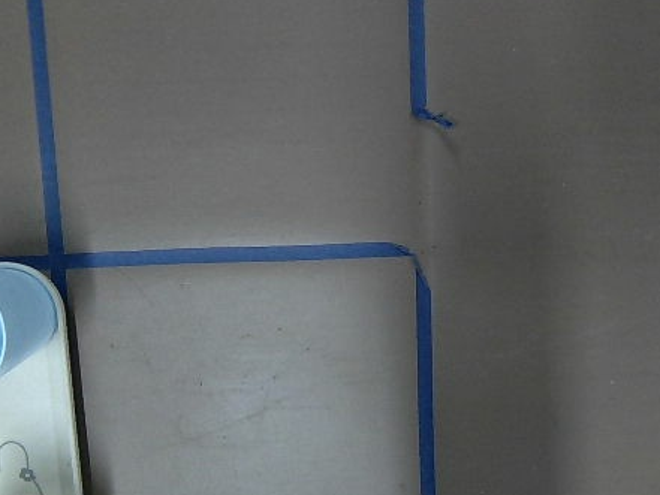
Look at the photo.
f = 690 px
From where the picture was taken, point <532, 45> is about 440 mm away.
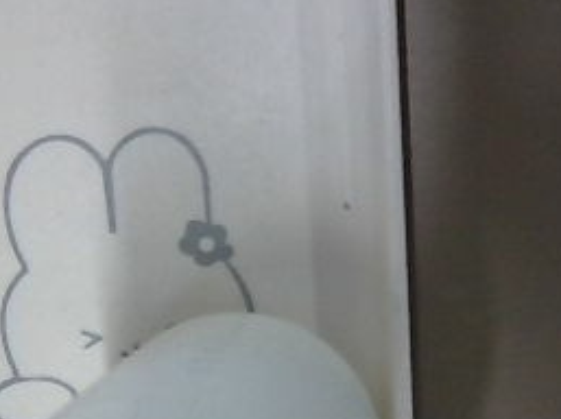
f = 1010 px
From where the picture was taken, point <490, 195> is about 201 mm away.
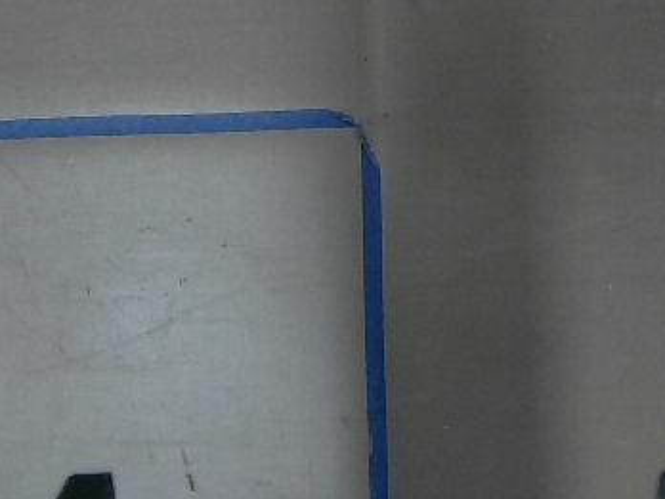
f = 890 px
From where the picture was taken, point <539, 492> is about 498 mm away.
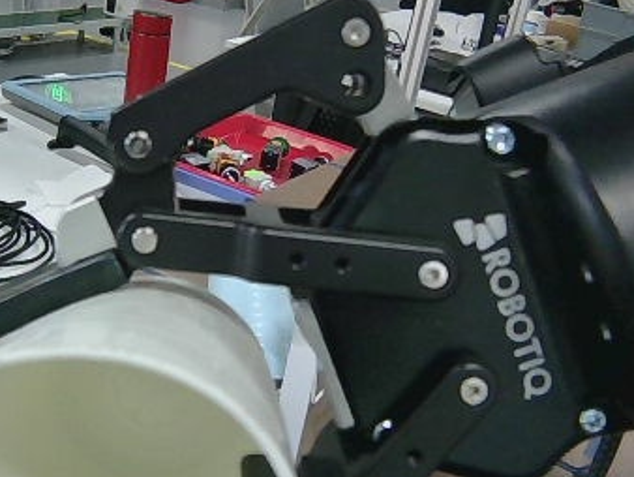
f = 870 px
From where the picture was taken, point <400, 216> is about 178 mm away.
